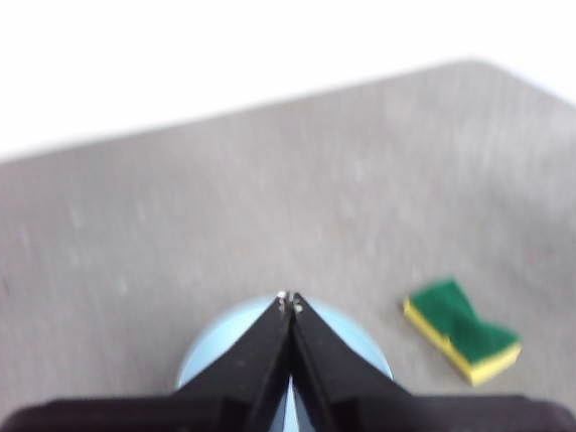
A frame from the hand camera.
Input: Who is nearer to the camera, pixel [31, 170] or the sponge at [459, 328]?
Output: sponge at [459, 328]
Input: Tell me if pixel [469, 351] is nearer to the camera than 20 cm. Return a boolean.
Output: false
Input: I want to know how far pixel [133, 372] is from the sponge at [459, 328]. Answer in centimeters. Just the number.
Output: 32.7
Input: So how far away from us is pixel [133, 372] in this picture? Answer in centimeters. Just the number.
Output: 44.4
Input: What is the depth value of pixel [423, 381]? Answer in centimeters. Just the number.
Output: 45.4
